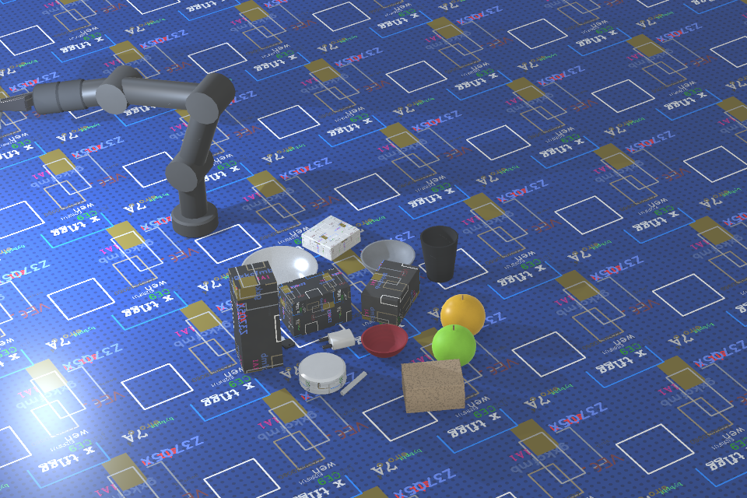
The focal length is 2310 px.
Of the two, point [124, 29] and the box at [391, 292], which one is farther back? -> point [124, 29]
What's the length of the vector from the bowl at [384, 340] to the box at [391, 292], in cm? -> 9 cm
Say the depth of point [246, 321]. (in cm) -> 411 cm
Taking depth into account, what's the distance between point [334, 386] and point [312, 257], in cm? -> 37 cm
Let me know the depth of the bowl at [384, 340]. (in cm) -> 423 cm
